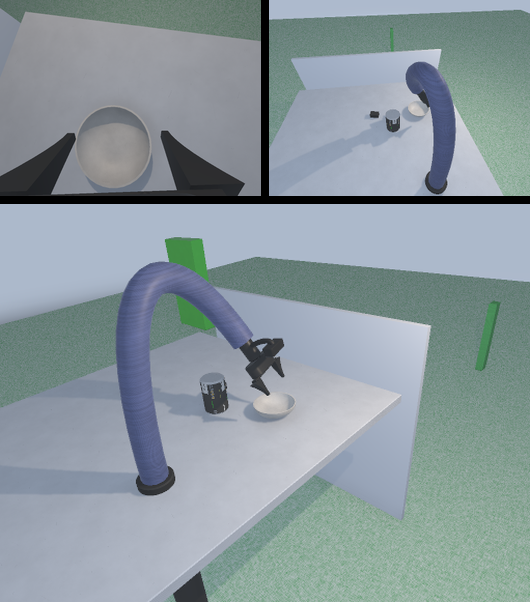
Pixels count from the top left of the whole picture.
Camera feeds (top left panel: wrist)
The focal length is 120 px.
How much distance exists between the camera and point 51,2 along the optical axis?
1.102 m

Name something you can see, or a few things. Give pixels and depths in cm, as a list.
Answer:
- bowl (113, 146): 21.5 cm

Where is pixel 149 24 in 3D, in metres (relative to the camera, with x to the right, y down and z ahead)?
(0.156, -0.598, 0.941)

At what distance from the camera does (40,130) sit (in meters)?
0.242

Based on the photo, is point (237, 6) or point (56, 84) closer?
point (56, 84)

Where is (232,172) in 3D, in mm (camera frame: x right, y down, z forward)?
(168, 122, 189)

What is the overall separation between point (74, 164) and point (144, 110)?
0.171m

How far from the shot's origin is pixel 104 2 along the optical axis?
1.027 m

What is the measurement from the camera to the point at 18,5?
45.25 inches

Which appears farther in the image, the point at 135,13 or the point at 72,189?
the point at 135,13

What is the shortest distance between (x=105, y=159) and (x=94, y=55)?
8.39 inches

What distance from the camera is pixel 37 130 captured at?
0.796 feet

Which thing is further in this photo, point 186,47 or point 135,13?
point 135,13

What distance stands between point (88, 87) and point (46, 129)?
122 mm

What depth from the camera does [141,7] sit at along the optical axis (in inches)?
38.32

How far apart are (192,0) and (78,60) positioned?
1.146 meters

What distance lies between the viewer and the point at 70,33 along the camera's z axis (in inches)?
10.53

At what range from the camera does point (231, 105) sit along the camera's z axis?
0.668ft
